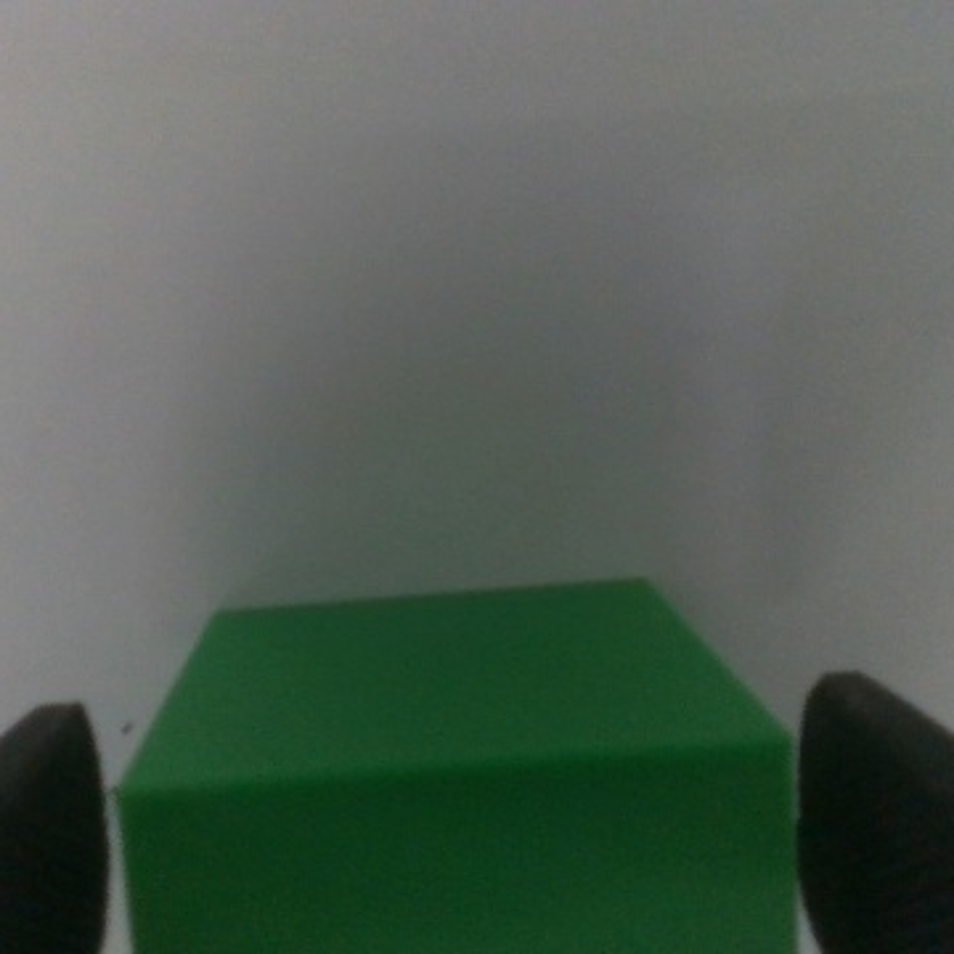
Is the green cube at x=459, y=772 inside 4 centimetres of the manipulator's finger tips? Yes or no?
yes

